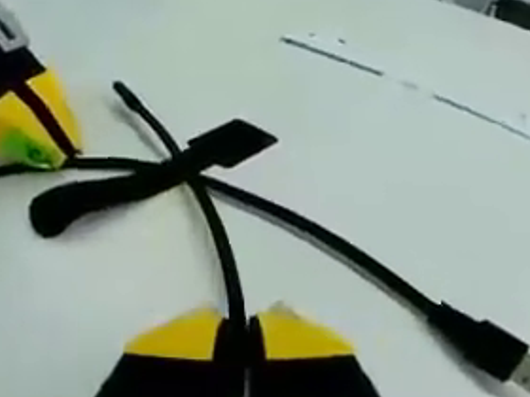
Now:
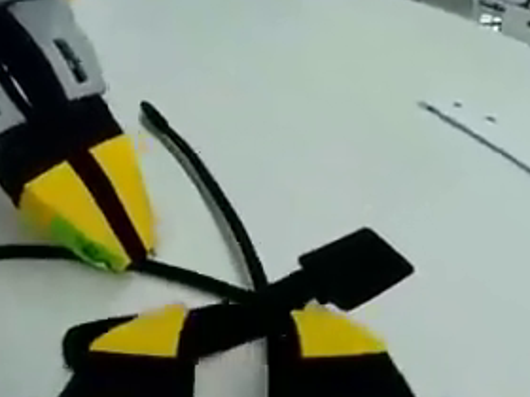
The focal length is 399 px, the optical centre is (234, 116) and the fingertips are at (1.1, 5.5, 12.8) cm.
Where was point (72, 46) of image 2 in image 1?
[0, 16]
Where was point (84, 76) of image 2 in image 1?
[12, 35]
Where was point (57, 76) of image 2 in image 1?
out of view
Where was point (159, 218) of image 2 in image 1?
[82, 127]
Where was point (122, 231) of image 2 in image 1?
[57, 137]
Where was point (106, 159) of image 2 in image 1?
[39, 88]
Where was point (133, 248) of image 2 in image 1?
[66, 149]
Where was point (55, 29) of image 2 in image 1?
out of view
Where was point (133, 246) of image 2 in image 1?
[66, 147]
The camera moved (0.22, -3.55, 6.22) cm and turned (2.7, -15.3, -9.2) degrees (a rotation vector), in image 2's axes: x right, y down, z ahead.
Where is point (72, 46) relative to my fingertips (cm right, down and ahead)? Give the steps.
Same point in image 1: (0, 16)
Lens distortion: too large to triangulate
Depth by eye ~ 16.9 cm
Right of the camera ~ -7.4 cm
Down from the camera ~ -3.2 cm
From the fingertips = (right, down, depth) - fingertips = (-7.4, -3.2, 16.9) - (1.1, 5.5, 12.8) = (-8.5, -8.7, 4.1) cm
Is that point where the fingertips would close? no
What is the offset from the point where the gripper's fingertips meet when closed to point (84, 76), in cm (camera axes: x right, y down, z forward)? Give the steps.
Same point in image 1: (12, 35)
Lens distortion: too large to triangulate
Depth by eye ~ 16.7 cm
Right of the camera ~ -6.7 cm
Down from the camera ~ -1.8 cm
From the fingertips = (right, down, depth) - fingertips = (-6.7, -1.8, 16.7) - (1.1, 5.5, 12.8) = (-7.8, -7.3, 3.9) cm
Is that point where the fingertips would close? no
